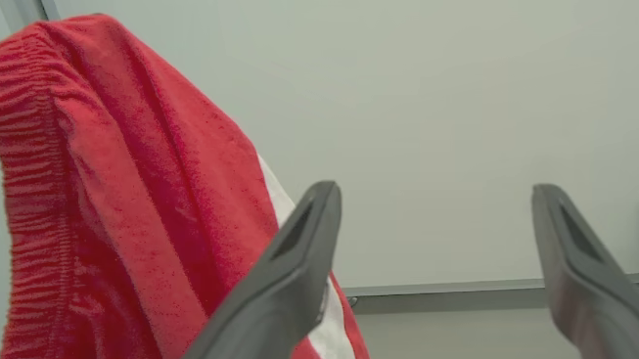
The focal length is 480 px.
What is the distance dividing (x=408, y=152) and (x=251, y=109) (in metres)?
0.283

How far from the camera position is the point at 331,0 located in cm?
74.1

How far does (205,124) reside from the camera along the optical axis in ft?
0.645

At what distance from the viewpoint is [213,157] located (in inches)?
7.53

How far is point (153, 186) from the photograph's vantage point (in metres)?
0.176

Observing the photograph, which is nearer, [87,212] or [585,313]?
[585,313]

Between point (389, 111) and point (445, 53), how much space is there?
132 mm

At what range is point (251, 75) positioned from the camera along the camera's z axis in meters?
0.839

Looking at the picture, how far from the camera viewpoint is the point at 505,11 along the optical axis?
0.655 metres

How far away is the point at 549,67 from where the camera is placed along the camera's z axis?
0.662 m

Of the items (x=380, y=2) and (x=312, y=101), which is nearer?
(x=380, y=2)

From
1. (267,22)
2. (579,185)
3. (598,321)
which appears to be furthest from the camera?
(267,22)

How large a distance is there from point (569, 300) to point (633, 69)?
2.302 feet

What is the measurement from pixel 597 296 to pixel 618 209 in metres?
0.767

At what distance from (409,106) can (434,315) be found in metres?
0.423

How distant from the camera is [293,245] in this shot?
95 mm

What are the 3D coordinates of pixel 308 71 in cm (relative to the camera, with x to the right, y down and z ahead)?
(-1.6, -17.6, 80.0)

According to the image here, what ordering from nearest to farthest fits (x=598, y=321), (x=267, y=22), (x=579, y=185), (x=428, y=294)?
(x=598, y=321) < (x=579, y=185) < (x=267, y=22) < (x=428, y=294)

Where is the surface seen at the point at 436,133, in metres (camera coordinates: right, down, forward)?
(0.191, -0.074, 0.764)

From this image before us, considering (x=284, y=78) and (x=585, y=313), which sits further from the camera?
(x=284, y=78)

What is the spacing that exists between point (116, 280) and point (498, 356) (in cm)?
75.6

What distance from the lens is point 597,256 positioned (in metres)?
0.080

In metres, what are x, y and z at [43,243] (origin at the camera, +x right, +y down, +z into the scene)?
(-0.078, 0.018, 0.156)
